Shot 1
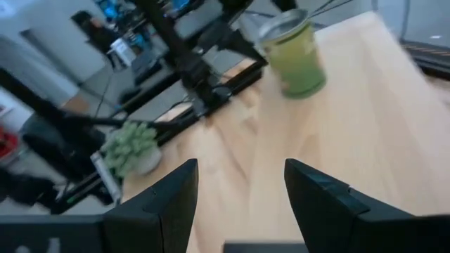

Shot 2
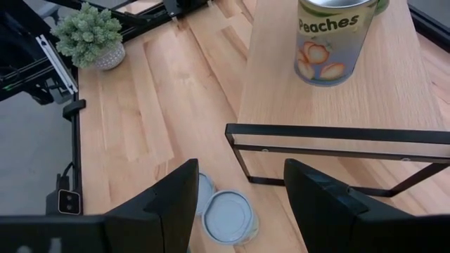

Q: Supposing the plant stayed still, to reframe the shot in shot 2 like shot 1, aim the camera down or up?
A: up
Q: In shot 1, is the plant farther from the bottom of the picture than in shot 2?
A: no
